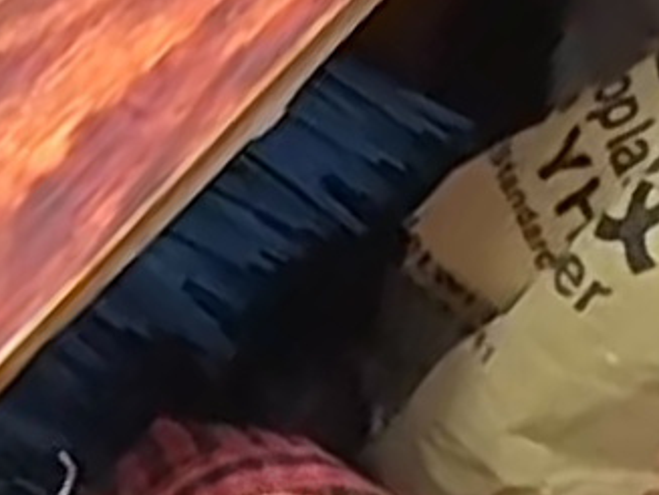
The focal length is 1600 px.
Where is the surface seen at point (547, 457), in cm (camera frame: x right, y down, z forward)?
(11.8, 11.4, 87.4)

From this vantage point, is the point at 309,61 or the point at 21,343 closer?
the point at 21,343

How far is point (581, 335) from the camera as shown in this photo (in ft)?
2.630

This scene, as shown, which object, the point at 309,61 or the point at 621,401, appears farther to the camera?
the point at 621,401

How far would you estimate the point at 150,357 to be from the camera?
1.023 metres

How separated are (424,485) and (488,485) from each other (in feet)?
0.184

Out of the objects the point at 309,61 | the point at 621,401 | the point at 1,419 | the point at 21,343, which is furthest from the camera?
the point at 1,419

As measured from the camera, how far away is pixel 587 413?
0.838 metres

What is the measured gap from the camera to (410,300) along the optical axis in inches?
42.70

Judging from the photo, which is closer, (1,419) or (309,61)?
(309,61)

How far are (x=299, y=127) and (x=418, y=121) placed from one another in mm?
84

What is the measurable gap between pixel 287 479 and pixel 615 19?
70.5 cm

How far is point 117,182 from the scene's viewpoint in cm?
41.7

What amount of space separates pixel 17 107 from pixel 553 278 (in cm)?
42.4

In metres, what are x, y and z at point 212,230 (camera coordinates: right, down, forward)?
(-0.075, -0.011, 1.039)

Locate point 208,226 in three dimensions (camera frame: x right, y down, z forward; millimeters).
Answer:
(-78, -14, 1041)

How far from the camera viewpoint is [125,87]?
433mm

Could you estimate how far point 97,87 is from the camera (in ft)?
1.419

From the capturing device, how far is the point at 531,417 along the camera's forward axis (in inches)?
33.50

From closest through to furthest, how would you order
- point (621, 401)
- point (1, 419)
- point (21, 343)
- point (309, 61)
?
point (21, 343) → point (309, 61) → point (621, 401) → point (1, 419)

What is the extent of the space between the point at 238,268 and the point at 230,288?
0.014 m

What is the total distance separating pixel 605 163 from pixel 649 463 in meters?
0.172

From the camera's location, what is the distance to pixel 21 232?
16.24 inches
